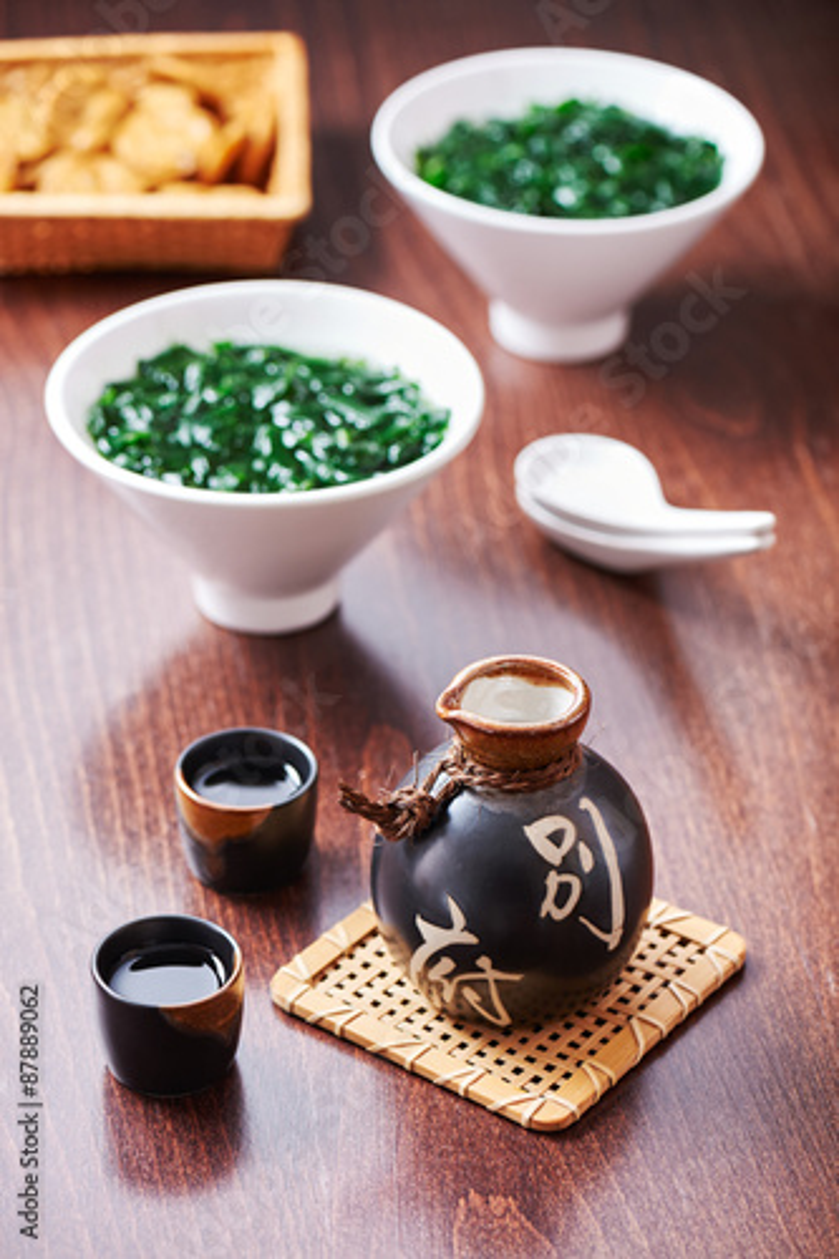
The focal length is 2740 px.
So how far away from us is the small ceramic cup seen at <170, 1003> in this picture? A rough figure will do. About 0.87 m.
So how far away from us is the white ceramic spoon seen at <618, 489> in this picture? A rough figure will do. About 1.18 m.
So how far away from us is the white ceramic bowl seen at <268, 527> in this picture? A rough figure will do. About 1.03 m.
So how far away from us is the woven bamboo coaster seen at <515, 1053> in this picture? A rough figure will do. About 0.90 m.
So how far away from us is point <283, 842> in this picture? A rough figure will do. About 0.96 m.
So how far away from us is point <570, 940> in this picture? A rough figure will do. About 0.87 m.
